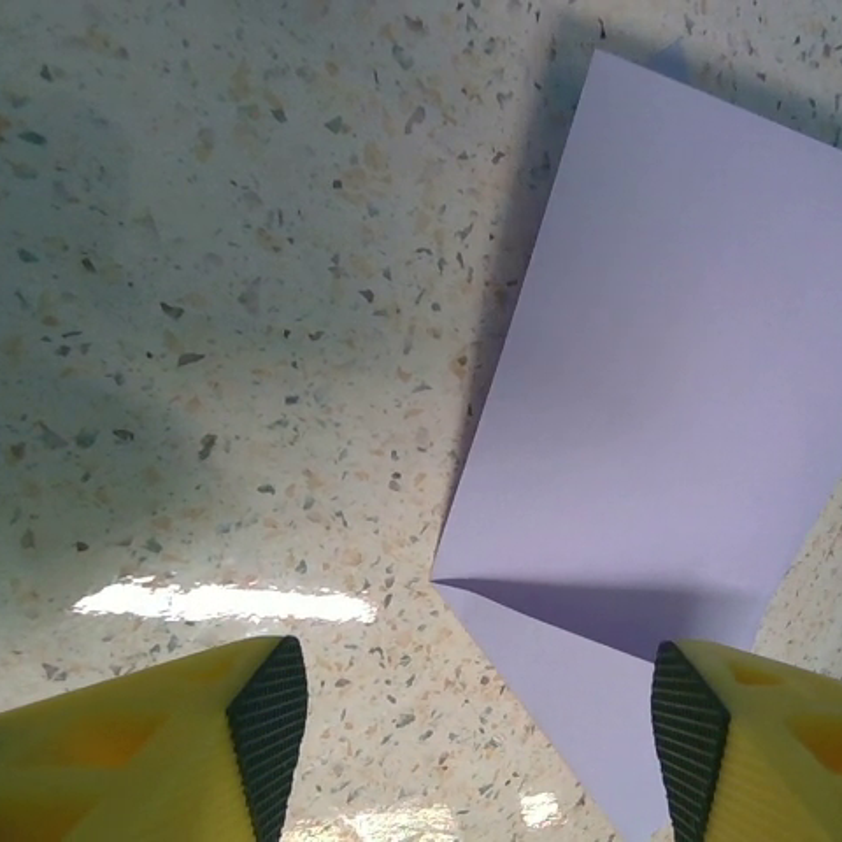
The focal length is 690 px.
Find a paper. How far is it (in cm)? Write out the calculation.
Position in the image: (735, 281)
Opposite edges: (504, 677), (792, 133)
Size in pixels = √((792 - 504)² + (677 - 133)²) = 616 px
Real size ≈ 13.1 cm
Distance from the camera = focal length × real size / size in pixels = 690 × 13.1 / 616 = 14.7 cm
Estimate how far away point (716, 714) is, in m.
0.07
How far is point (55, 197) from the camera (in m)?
0.09
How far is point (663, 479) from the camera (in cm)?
15.6
